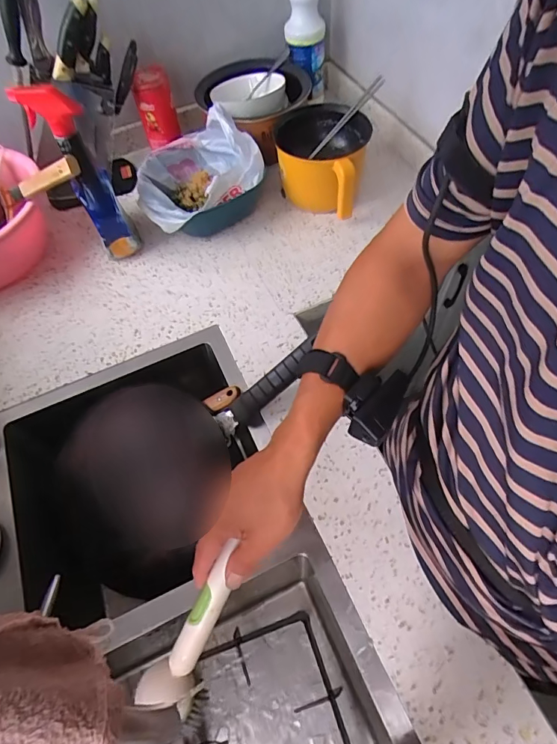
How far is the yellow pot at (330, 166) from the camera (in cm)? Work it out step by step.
Endpoints: (324, 102), (324, 214)
Actual size ≈ 20.8 cm
Size in pixels = 214 − 102 = 112 px
Focal length ≈ 430 px
Depth = focal length × actual size / size in pixels = 430 × 20.8 / 112 = 79.9 cm
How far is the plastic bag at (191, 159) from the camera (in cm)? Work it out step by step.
Endpoints: (149, 219), (255, 141)
Actual size ≈ 23.5 cm
Size in pixels = √((255 − 149)² + (219 − 141)²) = 132 px
Depth = focal length × actual size / size in pixels = 430 × 23.5 / 132 = 76.6 cm
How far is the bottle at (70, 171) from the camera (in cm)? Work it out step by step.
Endpoints: (40, 83), (117, 258)
Actual size ≈ 30.3 cm
Size in pixels = √((117 − 40)² + (258 − 83)²) = 191 px
Depth = focal length × actual size / size in pixels = 430 × 30.3 / 191 = 68.2 cm
